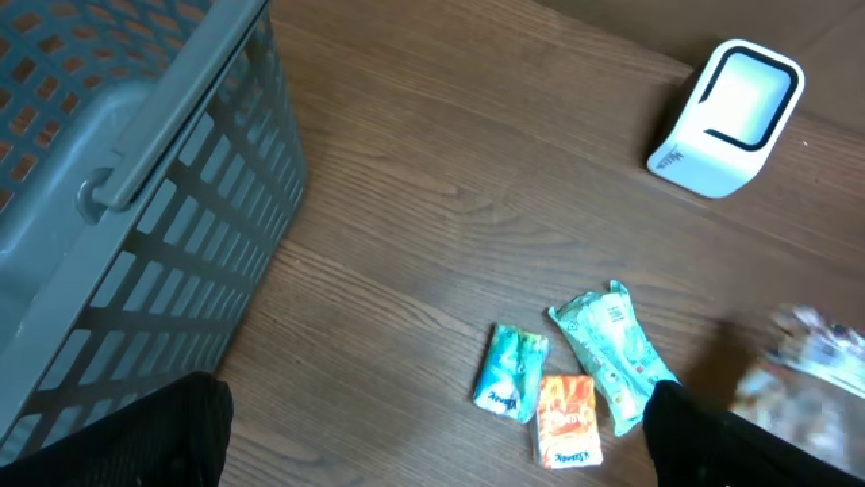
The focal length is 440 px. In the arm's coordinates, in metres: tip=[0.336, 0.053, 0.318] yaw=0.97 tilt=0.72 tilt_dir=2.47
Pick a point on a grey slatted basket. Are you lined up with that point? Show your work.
Grey slatted basket: pixel (122, 203)
Where the gripper would land if it went straight down: (408, 371)
Offset right in the picture ≈ -0.105 m
Offset up in the picture ≈ 0.060 m
Picture right, in the arm's axes = (cos(yaw), sin(yaw)) = (cos(0.97), sin(0.97)) = (0.565, 0.825)
Picture up, in the arm's axes = (-sin(yaw), cos(yaw)) = (-0.825, 0.565)
Move = offset right × picture right + offset up × picture up = -0.105 × (0.565, 0.825) + 0.060 × (-0.825, 0.565) = (-0.109, -0.053) m
Goal = tip + move = (0.336, 0.053) + (-0.109, -0.053) = (0.227, 0.000) m
Distance to move = √((-0.109)² + (-0.053)²) = 0.121 m
Lined up (within 0.02 m)? 0.121 ≥ 0.02, so no
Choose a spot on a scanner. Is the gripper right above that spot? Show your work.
Scanner: pixel (726, 118)
Where the gripper would land if it went straight down: (408, 371)
Offset right in the picture ≈ 0.292 m
Offset up in the picture ≈ 0.232 m
Picture right, in the arm's axes = (cos(yaw), sin(yaw)) = (cos(0.97), sin(0.97)) = (0.565, 0.825)
Picture up, in the arm's axes = (-sin(yaw), cos(yaw)) = (-0.825, 0.565)
Move = offset right × picture right + offset up × picture up = 0.292 × (0.565, 0.825) + 0.232 × (-0.825, 0.565) = (-0.026, 0.372) m
Goal = tip + move = (0.336, 0.053) + (-0.026, 0.372) = (0.310, 0.425) m
Distance to move = √((-0.026)² + 0.372²) = 0.373 m
Lined up (within 0.02 m)? 0.373 ≥ 0.02, so no
